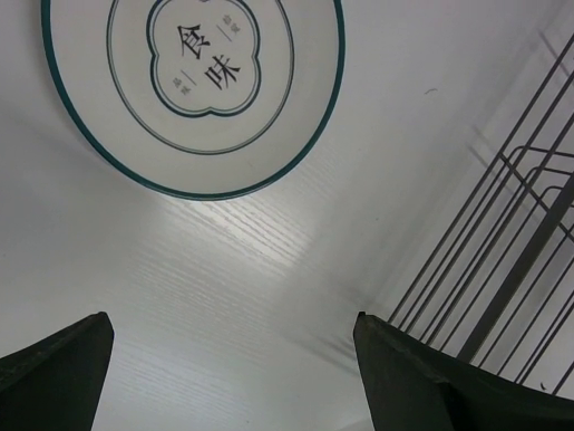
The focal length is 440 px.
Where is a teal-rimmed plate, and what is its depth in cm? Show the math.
Position in the image: (203, 97)
Opposite edges: (61, 99), (336, 99)
Span in the image = 336 - 61 = 275 px
True span ≈ 17.1 cm
Depth = focal length · true span / span in the image = 440 · 17.1 / 275 = 27.4 cm
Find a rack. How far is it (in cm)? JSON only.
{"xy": [505, 296], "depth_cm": 26.9}
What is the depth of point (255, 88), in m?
0.281
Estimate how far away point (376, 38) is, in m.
0.305
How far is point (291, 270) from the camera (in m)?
0.333
